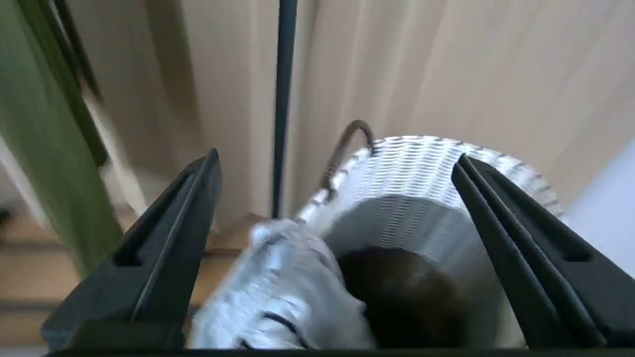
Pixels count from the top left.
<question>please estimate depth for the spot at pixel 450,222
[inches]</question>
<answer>25.9 in.</answer>
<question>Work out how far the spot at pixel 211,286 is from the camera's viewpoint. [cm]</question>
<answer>79.1 cm.</answer>
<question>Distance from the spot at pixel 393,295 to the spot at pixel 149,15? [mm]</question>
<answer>745 mm.</answer>
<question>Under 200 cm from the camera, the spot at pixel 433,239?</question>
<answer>Yes.</answer>
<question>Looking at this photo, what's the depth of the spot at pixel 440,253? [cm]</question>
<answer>70.8 cm.</answer>
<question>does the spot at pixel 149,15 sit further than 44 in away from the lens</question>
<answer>No.</answer>
